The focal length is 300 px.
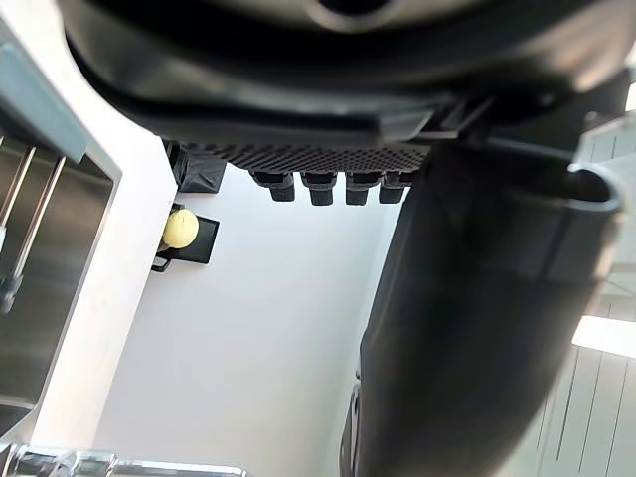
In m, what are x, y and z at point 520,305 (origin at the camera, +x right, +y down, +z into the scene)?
(0.031, 0.008, 0.048)

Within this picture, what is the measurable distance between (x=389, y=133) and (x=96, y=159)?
50.9 cm

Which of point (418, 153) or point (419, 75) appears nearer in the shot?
point (419, 75)

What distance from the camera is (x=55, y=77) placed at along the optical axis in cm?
26.6

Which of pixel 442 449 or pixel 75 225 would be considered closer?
pixel 442 449

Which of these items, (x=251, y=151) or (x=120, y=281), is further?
(x=120, y=281)

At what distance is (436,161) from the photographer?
5.5 cm

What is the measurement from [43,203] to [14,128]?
112mm

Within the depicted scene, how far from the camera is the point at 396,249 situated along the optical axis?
0.064 meters

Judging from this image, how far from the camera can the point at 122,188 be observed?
0.573 m

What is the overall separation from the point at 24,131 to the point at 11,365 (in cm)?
37.8

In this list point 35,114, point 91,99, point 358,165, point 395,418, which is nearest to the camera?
point 395,418

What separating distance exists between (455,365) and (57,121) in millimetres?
411

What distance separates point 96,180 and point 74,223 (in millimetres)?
78

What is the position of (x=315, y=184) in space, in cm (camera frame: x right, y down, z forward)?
(-0.7, -3.0, 12.6)

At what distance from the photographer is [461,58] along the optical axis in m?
0.040

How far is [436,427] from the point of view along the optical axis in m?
0.059

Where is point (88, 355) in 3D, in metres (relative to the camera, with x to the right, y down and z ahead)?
(-0.568, 0.237, 0.682)

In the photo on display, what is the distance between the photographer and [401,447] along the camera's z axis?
0.063m

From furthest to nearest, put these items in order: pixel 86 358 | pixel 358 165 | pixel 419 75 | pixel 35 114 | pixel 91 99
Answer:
pixel 86 358
pixel 91 99
pixel 35 114
pixel 358 165
pixel 419 75

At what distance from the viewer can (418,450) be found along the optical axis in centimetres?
6.2

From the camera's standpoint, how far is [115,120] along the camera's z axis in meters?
0.440

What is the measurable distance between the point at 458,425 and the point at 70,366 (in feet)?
2.553
